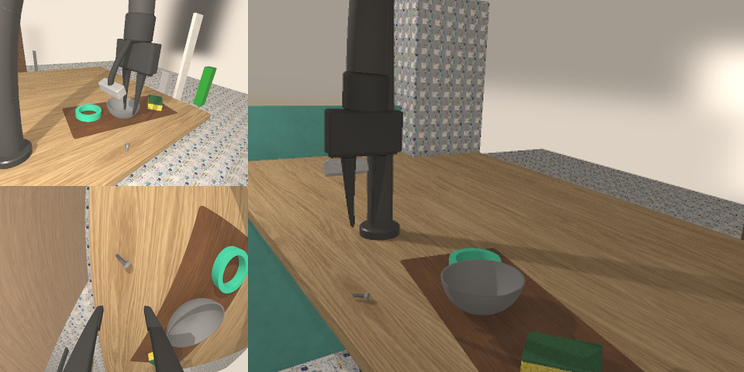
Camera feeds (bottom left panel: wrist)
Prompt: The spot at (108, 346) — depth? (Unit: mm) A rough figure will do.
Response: 325 millimeters.

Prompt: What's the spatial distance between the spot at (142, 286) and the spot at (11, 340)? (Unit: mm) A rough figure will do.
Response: 438 millimeters.

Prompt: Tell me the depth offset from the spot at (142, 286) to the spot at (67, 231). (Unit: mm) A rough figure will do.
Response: 431 millimeters.

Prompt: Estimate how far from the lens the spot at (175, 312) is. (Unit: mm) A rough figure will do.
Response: 217 millimeters.

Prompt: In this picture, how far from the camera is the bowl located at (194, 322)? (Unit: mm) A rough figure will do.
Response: 265 millimeters.

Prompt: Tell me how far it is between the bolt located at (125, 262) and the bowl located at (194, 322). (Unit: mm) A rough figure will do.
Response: 233 millimeters.

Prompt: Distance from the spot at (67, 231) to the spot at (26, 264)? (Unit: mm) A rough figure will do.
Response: 388 millimeters.

